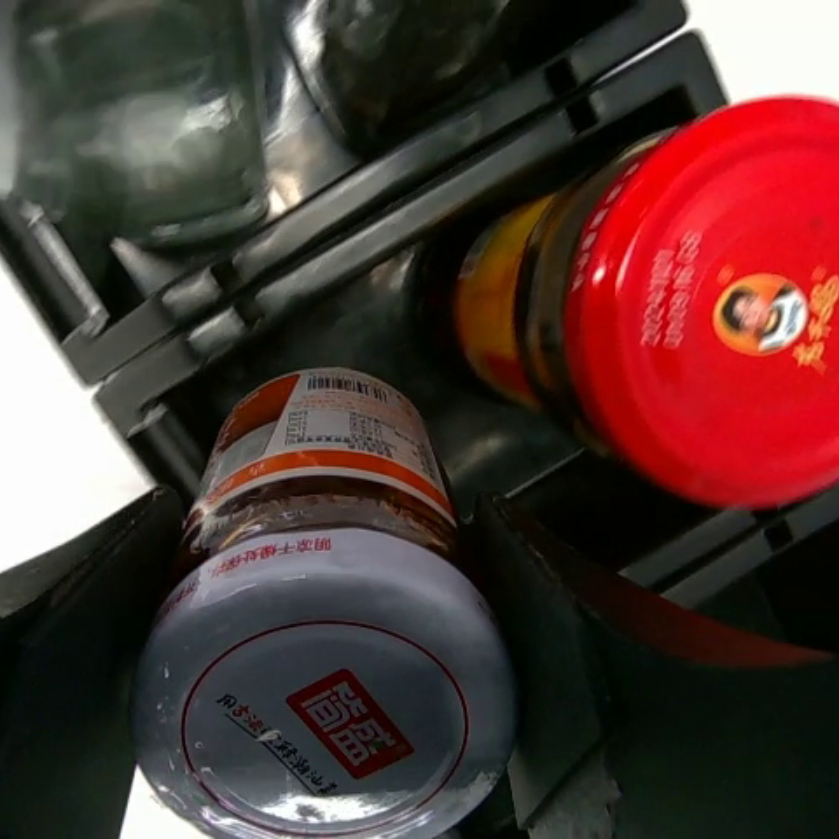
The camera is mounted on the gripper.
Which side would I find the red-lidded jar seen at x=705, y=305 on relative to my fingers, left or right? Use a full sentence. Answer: Horizontally, the red-lidded jar seen at x=705, y=305 is offset from the gripper to the right.
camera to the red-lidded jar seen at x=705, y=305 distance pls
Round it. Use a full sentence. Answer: The camera sees the red-lidded jar seen at x=705, y=305 at a depth of 4 inches.
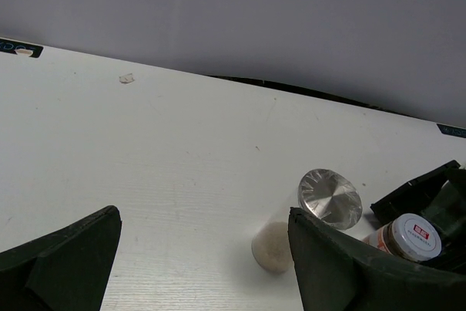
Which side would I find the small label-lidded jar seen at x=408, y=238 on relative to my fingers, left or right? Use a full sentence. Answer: Horizontally, the small label-lidded jar seen at x=408, y=238 is offset from the gripper to the right.
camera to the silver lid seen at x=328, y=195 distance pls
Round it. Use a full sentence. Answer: The camera sees the silver lid seen at x=328, y=195 at a depth of 12 inches.
